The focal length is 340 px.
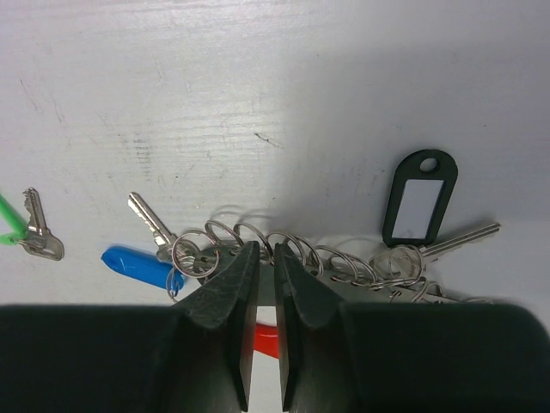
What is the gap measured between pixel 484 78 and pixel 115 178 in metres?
0.152

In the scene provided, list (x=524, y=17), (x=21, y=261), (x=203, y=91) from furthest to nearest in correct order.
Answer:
(x=21, y=261) > (x=203, y=91) > (x=524, y=17)

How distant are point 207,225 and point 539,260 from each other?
0.145 meters

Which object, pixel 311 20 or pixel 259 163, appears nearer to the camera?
pixel 311 20

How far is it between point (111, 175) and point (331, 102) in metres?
0.106

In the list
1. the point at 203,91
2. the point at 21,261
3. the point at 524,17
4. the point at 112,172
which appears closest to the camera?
the point at 524,17

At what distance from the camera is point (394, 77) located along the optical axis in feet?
0.356

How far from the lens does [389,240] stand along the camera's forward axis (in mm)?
145

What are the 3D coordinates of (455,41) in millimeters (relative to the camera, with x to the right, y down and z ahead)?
(54, -49, 99)

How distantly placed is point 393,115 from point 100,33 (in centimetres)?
10.7

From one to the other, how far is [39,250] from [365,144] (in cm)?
19.9

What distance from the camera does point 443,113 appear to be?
112mm

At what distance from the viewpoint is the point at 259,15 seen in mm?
105

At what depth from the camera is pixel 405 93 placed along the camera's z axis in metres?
0.111

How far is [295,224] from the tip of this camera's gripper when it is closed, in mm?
17

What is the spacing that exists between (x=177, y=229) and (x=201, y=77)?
0.080 meters

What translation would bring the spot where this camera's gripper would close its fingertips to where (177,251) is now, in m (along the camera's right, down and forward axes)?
(-0.047, 0.005, 0.027)

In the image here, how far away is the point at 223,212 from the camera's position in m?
0.158

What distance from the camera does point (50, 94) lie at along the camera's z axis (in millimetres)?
137

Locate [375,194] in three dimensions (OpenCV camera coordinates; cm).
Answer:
(4.1, -0.4, 13.6)

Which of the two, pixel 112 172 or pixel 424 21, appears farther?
pixel 112 172

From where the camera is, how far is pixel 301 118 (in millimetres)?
123

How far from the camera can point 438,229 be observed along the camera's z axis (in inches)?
5.42

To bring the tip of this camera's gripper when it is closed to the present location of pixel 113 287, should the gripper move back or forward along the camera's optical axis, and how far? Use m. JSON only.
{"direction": "forward", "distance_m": 0.065}

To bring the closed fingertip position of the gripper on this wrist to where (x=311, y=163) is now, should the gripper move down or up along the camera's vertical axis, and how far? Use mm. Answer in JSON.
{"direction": "up", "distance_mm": 35}

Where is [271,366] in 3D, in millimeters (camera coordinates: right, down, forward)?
(-1, 113, 236)

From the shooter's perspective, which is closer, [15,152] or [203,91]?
[203,91]
